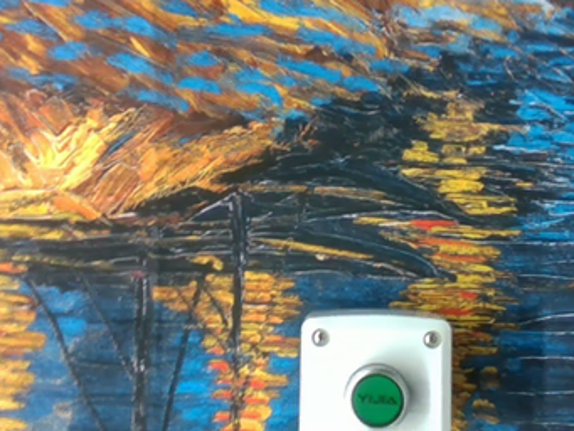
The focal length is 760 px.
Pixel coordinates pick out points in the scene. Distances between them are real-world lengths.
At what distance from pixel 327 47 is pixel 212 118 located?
2.90 inches

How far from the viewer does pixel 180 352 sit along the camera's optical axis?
41.6 centimetres

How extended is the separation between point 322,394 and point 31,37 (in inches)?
9.91

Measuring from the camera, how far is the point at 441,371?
1.110 ft

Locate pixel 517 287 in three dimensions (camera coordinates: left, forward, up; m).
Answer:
(-0.125, 0.403, -0.039)

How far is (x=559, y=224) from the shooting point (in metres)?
0.404

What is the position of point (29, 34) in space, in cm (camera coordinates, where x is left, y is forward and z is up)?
(13.9, 43.5, 9.8)

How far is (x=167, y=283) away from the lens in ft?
1.376

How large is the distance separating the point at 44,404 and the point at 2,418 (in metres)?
0.023

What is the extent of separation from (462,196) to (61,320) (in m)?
0.227

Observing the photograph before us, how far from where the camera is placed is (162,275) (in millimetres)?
420

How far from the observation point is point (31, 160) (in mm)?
430

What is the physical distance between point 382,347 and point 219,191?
134mm

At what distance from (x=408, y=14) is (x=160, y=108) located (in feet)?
0.476

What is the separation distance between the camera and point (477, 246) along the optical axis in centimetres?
40.7

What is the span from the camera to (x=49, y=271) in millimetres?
425

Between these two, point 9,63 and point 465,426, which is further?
point 9,63

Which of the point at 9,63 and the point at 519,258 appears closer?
the point at 519,258

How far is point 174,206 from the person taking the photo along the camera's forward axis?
0.422m

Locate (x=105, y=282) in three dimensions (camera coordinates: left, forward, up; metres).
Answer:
(0.097, 0.422, -0.036)
